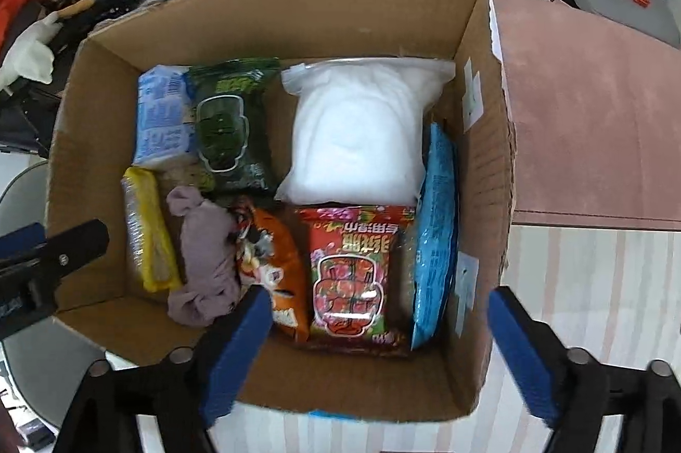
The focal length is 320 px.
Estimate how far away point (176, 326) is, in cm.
19.9
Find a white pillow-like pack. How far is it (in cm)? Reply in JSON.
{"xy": [359, 125], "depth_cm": 18.7}
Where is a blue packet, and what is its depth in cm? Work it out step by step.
Position in the image: (435, 229)
Edge pixels: (432, 338), (440, 125)
Apparent size = √((440 - 432)² + (338 - 125)²) = 213 px
True size ≈ 14.3 cm
Distance = focal length × true size / apparent size = 320 × 14.3 / 213 = 21.5 cm
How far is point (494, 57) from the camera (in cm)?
14.3
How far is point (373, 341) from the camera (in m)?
0.197
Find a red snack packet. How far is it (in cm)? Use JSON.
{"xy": [352, 266], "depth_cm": 20.0}
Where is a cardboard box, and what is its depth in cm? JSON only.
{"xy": [490, 121], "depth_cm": 15.7}
